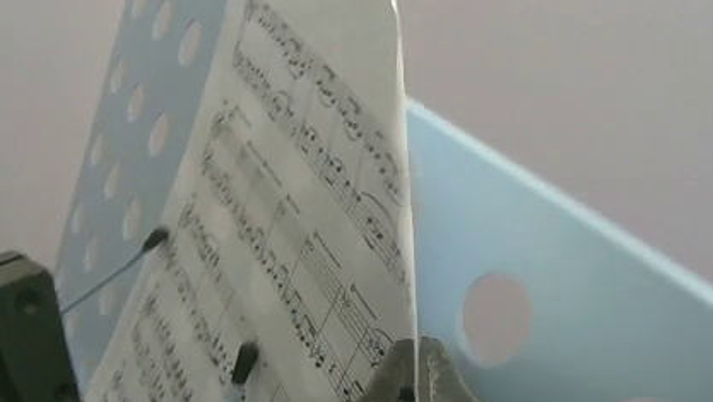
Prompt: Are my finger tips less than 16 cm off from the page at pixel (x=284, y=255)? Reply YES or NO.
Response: YES

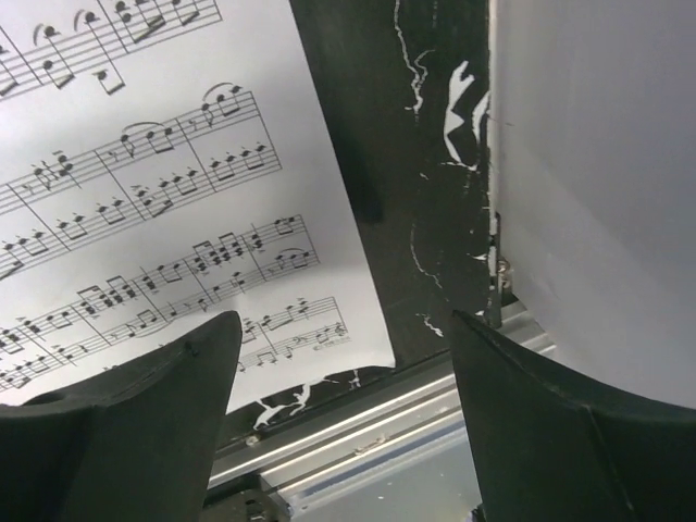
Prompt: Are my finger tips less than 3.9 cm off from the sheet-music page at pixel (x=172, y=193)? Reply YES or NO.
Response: NO

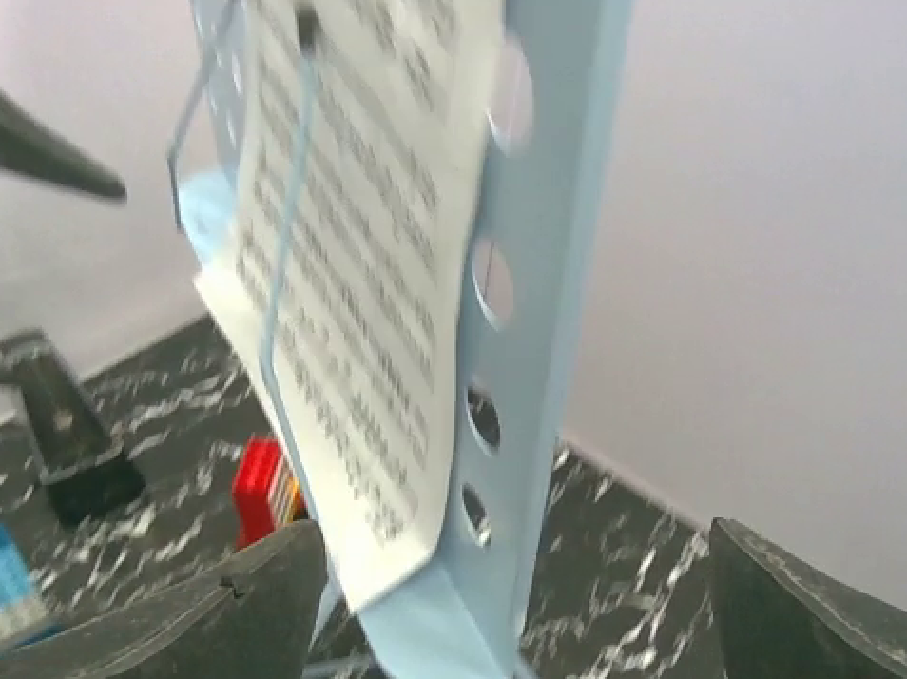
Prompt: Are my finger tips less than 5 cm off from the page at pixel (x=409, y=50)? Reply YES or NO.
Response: NO

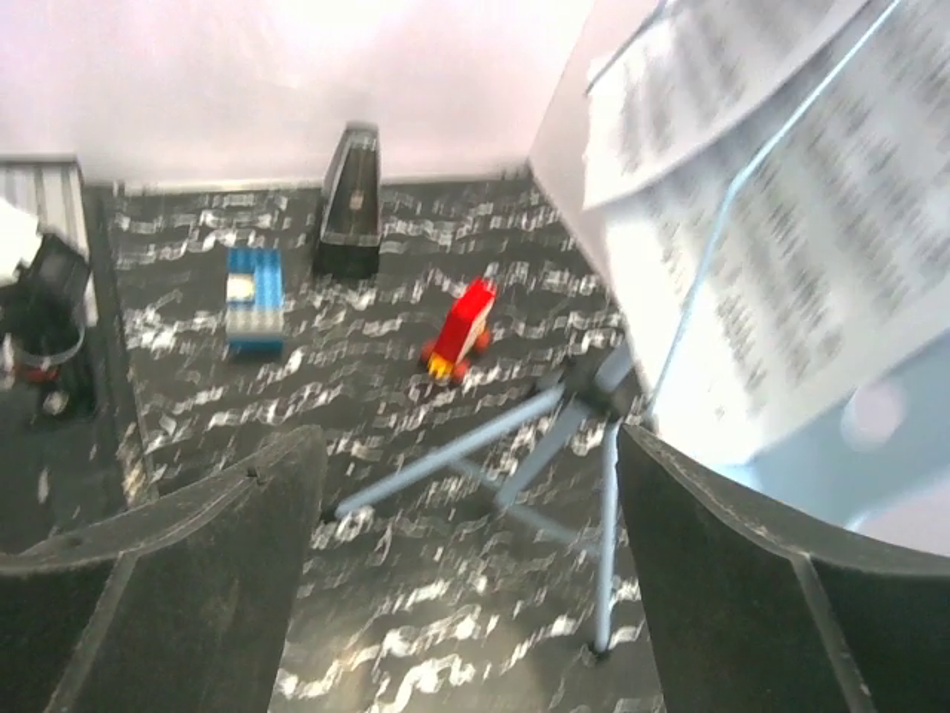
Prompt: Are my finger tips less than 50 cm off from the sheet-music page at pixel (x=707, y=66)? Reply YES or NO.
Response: YES

